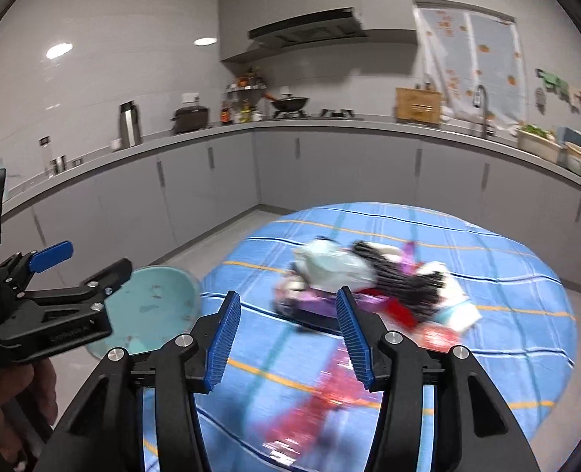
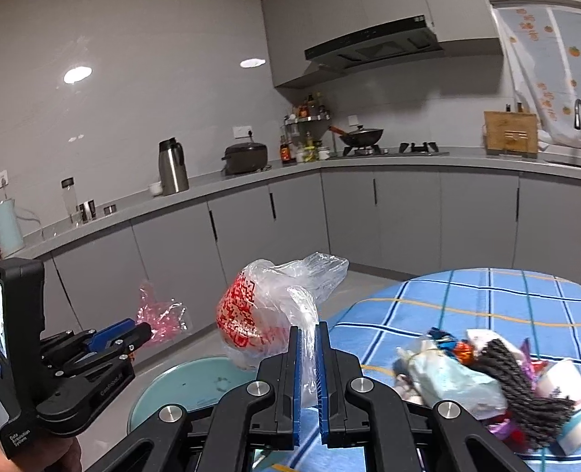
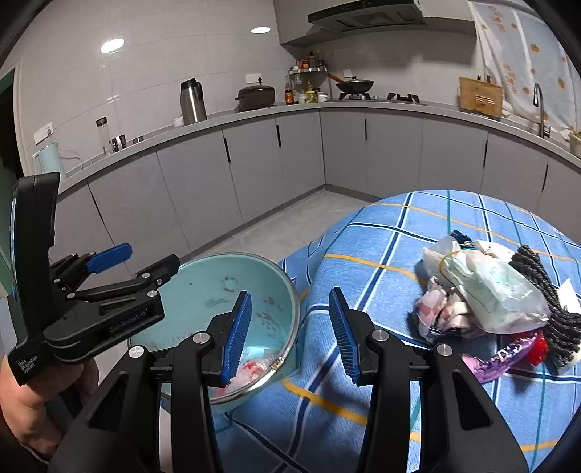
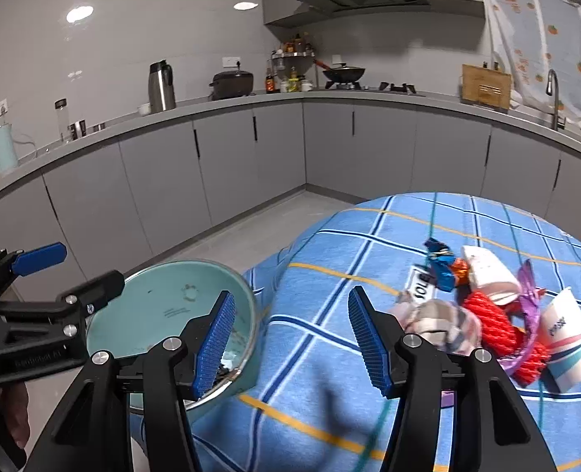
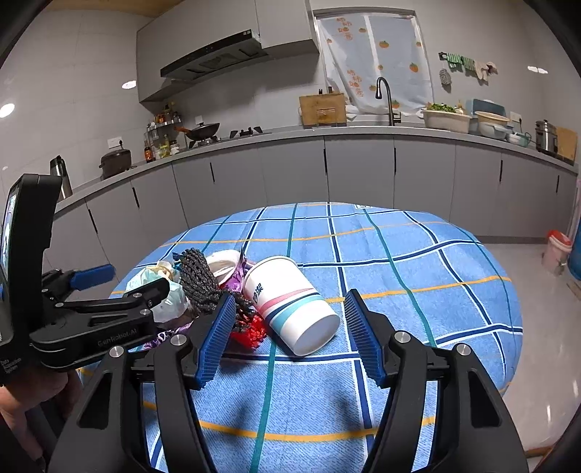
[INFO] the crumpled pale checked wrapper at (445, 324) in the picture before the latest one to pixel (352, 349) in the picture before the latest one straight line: 3.0 in
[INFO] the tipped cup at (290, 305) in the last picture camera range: 7.3 in
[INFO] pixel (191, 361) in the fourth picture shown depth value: 2.6 in
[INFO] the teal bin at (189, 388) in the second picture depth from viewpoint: 15.0 in
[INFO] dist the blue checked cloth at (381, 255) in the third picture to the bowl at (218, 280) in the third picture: 9.6 in
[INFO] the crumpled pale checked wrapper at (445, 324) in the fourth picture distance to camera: 5.8 in
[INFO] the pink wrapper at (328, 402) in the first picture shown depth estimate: 6.4 in
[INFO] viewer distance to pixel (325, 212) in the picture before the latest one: 66.7 in
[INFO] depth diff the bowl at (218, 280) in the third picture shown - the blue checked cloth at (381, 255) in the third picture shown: 3.7 in
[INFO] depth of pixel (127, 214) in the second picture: 41.6 in
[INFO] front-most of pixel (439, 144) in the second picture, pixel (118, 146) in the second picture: pixel (118, 146) in the second picture
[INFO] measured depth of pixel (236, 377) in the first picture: 7.7 in
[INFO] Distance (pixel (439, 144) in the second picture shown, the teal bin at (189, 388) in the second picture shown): 78.8 in
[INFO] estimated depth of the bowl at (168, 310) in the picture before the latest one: 13.9 in
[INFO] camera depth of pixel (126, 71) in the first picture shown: 45.6 in
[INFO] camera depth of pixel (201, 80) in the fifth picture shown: 67.3 in
